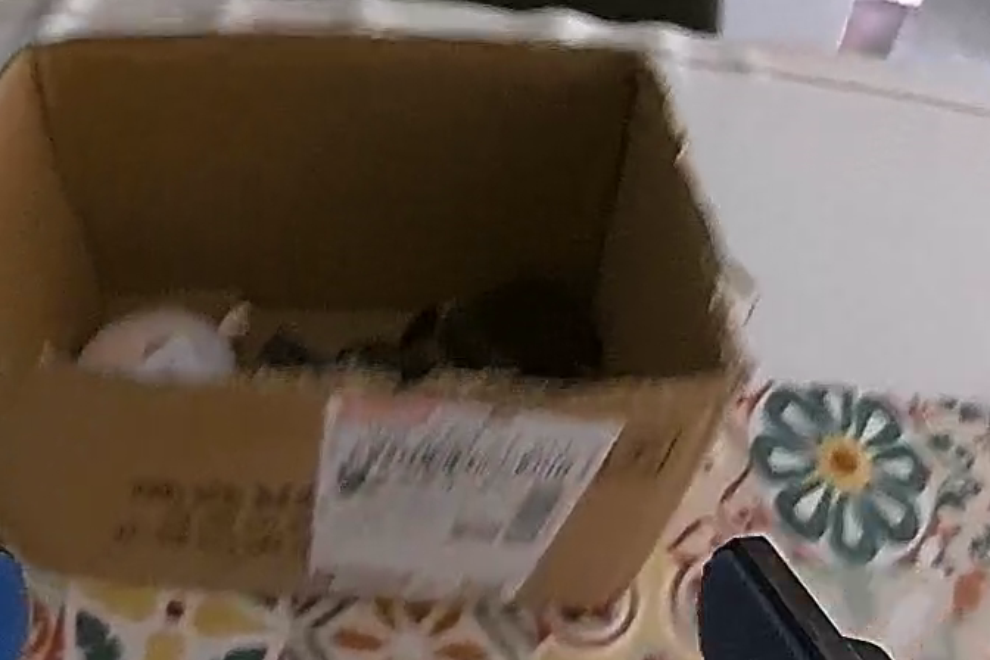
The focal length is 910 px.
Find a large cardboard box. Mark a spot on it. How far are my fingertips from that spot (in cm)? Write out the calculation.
Where the fingertips would meet: pixel (368, 549), depth ≈ 12.9 cm
Large cardboard box: pixel (343, 184), depth ≈ 36.0 cm
Forward = object depth − fingertip depth = 36.0 − 12.9 = 23.1 cm
Right of the fingertips ≈ -0.8 cm
Down from the fingertips ≈ -8.2 cm
Distance = √(forward² + right² + down²) = √(23.1² + (-0.8)² + (-8.2)²) = 24.5 cm
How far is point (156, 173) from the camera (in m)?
0.36
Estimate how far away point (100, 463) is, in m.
0.26
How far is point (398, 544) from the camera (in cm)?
28.3
